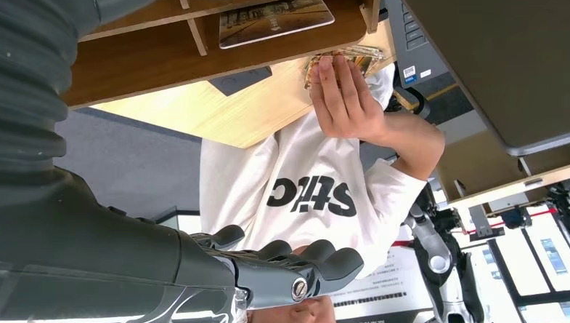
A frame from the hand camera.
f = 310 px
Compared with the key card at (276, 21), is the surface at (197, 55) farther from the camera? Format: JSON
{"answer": true}
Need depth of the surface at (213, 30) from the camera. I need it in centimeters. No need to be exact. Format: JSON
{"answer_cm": 20}
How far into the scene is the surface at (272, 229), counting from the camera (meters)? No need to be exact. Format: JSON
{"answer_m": 0.60}
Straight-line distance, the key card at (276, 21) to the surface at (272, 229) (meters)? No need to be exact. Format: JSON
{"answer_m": 0.49}
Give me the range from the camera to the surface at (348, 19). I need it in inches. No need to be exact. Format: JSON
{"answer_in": 8}
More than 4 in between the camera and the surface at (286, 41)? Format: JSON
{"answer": true}
